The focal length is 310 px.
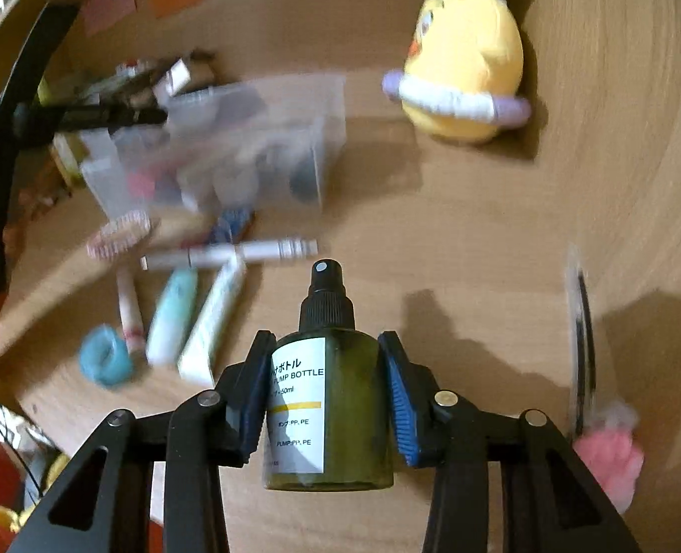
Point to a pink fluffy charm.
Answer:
[609,457]

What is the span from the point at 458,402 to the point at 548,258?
0.171 m

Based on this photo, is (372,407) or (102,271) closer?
(372,407)

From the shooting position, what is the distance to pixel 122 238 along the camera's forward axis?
0.248 metres

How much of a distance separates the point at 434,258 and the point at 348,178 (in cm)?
11.8

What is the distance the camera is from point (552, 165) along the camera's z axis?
0.227 metres

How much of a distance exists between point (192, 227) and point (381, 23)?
34.6 centimetres

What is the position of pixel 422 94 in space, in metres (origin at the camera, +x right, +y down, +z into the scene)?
(0.073, -0.156, 0.227)

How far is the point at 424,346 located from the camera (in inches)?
6.33

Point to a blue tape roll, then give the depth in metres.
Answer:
[105, 357], 0.153 metres

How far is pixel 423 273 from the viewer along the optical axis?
0.193 metres

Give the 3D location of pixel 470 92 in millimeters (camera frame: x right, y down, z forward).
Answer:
(115, -156, 214)

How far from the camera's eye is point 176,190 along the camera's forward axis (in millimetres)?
239

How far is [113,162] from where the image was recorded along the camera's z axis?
212 millimetres

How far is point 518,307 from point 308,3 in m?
0.426

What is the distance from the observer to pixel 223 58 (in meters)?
0.359

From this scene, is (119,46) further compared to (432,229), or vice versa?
(119,46)

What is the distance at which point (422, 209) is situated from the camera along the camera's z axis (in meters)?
0.234

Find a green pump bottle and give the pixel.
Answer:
(330, 407)

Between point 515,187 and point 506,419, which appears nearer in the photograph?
point 506,419
